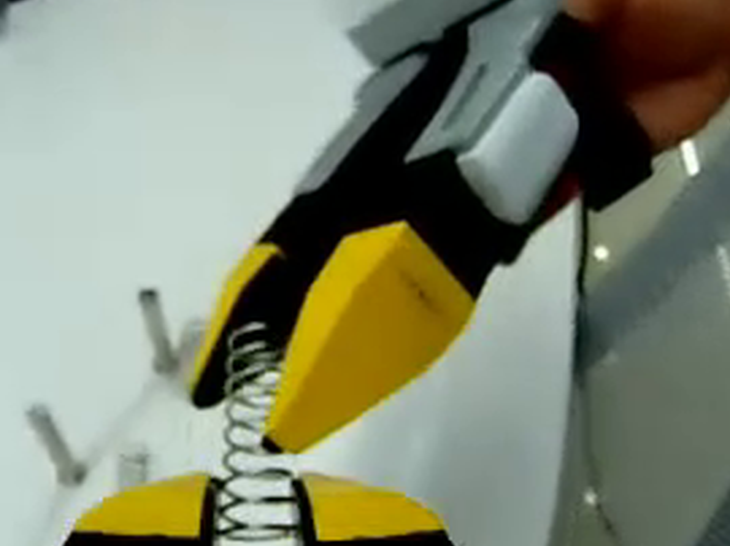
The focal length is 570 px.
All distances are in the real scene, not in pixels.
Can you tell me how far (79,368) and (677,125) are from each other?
12.93 inches

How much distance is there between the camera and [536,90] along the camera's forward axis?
0.124m

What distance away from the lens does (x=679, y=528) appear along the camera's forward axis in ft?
0.776

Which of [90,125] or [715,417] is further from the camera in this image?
[90,125]

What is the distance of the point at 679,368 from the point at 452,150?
0.248 m

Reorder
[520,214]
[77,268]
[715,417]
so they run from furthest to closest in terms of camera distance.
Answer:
1. [77,268]
2. [715,417]
3. [520,214]

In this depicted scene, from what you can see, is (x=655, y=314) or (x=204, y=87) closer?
(x=655, y=314)

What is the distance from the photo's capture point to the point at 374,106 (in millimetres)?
178

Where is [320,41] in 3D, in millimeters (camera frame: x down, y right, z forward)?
(-325, -55, 764)

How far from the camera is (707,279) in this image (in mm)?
291

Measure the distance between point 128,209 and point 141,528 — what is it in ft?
1.307

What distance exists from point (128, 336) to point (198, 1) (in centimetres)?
84.8

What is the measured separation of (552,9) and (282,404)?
11.9 centimetres

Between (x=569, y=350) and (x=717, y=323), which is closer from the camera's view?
(x=717, y=323)

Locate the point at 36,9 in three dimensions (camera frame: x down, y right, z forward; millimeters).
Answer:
(-573, -698, 1002)

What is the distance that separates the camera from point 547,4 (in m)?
0.136

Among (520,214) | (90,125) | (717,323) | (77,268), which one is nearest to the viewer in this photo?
(520,214)

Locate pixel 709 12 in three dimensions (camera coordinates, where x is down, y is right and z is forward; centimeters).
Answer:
(-8.3, 12.6, 16.0)

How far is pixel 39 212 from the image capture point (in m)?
0.425

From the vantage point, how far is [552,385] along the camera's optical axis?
0.324 metres

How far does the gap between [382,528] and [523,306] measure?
0.300 m

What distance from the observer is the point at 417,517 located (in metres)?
0.094

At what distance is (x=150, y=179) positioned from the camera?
469 millimetres
